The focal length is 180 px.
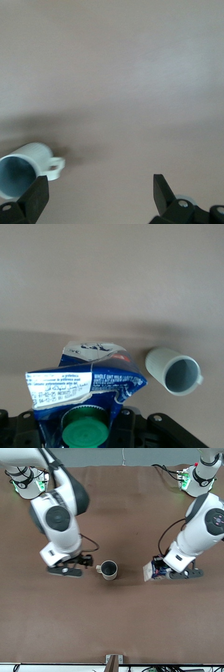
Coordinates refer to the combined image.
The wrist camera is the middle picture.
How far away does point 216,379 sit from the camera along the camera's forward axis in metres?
0.51

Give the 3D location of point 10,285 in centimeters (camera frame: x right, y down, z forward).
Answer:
(-20.6, -10.1, 35.4)

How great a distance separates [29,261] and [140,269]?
0.763ft

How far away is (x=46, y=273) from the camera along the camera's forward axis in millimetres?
364

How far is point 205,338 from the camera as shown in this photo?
0.47 m

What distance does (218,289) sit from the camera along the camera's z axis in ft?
1.49

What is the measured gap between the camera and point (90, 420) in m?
0.11

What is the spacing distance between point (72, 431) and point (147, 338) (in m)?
0.35

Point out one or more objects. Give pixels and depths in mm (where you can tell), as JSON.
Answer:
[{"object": "milk", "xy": [88, 383], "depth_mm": 103}, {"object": "cup", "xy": [176, 373]}]

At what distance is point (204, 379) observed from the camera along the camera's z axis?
49.8 centimetres

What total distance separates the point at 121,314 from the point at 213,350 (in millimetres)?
272

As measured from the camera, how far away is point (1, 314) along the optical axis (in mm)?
360

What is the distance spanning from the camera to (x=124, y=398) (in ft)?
0.37

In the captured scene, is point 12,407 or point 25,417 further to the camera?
point 12,407

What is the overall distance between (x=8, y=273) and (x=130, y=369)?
351 millimetres

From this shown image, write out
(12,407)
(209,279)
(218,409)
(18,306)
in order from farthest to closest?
(218,409) > (209,279) > (12,407) > (18,306)

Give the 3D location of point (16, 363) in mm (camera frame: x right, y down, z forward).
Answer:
(-210, 60, 384)

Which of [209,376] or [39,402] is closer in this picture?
[39,402]
